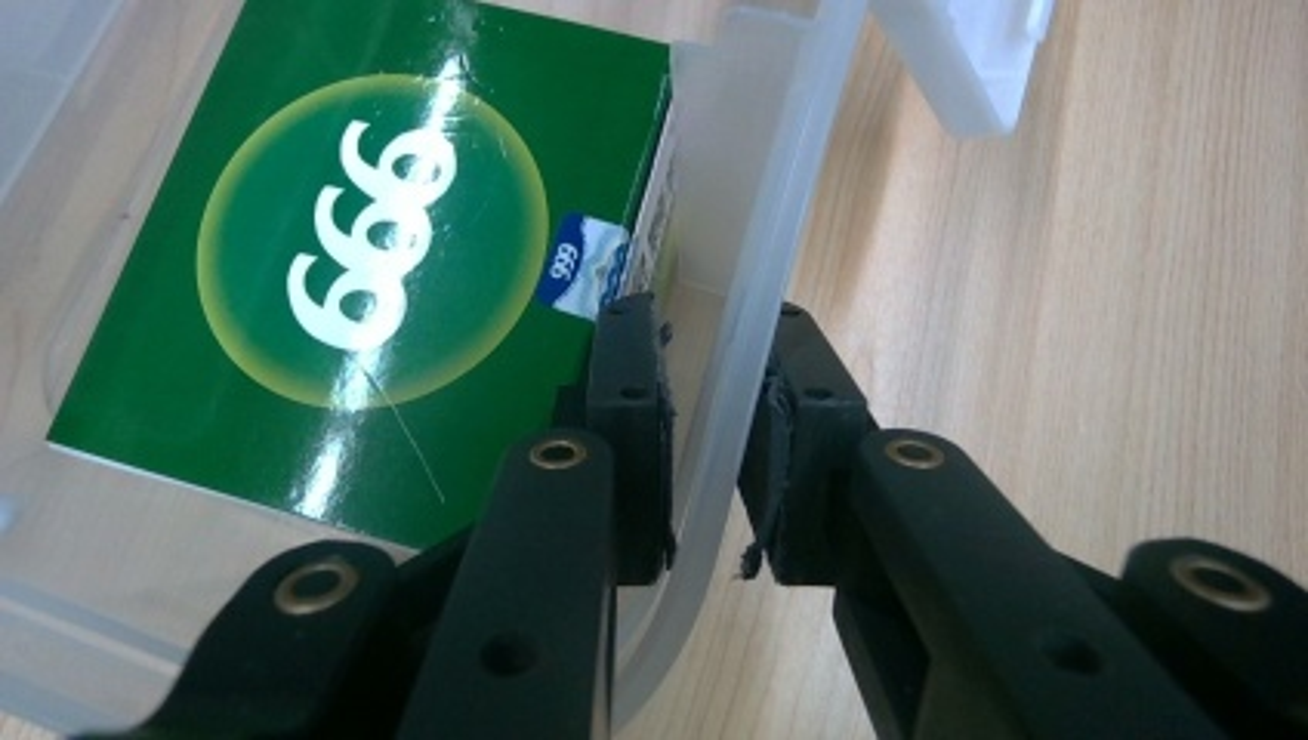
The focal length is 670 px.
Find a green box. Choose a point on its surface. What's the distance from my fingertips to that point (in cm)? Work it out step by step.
Where the fingertips would meet: at (684, 341), depth ≈ 10.8 cm
Green box: at (343, 337), depth ≈ 9.9 cm
Ahead = object depth - fingertip depth = 9.9 - 10.8 = -0.9 cm
Right of the fingertips ≈ -5.1 cm
Down from the fingertips ≈ 0.0 cm
Distance = √(ahead² + right² + down²) = √((-0.9)² + (-5.1)² + 0.0²) = 5.2 cm
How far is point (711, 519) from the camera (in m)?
0.085
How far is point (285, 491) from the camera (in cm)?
9.5
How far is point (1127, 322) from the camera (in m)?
0.176
